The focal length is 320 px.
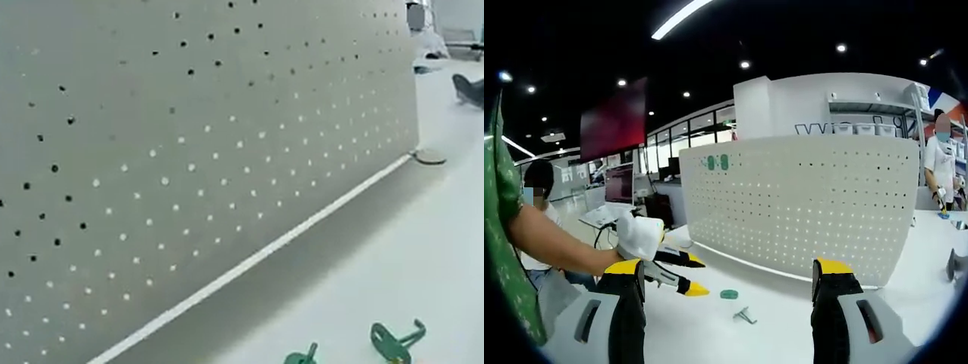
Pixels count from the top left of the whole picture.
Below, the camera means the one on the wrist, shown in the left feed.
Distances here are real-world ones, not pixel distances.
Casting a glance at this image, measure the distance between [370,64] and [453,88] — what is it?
2.333 feet

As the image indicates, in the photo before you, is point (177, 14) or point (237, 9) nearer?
point (177, 14)

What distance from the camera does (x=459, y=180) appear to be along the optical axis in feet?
1.161

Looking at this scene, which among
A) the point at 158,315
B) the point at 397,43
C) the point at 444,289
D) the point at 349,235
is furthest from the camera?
the point at 397,43

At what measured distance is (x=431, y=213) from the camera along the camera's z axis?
31.2 centimetres

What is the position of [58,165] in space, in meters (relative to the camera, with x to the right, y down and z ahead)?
(-0.138, -0.017, 0.207)

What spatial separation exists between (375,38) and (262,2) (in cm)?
17.3

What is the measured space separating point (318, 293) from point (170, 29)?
258mm

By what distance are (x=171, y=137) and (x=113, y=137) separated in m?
0.048

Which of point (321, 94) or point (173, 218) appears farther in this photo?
point (321, 94)

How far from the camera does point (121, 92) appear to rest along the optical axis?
0.221 metres

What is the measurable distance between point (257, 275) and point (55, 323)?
0.205 meters

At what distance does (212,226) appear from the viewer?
0.953ft

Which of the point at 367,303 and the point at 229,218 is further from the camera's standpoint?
the point at 229,218

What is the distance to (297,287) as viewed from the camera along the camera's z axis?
276mm

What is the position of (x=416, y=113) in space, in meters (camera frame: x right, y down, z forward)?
(0.270, -0.117, 0.437)

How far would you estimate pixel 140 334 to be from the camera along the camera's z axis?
0.268 m

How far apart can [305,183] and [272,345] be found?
0.179 metres

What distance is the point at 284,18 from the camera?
0.277 metres

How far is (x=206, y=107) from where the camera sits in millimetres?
262

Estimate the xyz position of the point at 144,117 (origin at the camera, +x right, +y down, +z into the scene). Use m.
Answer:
(-0.077, -0.051, 0.236)

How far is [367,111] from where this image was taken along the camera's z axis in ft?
1.219

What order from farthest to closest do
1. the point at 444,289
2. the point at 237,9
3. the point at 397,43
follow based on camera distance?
the point at 397,43
the point at 237,9
the point at 444,289
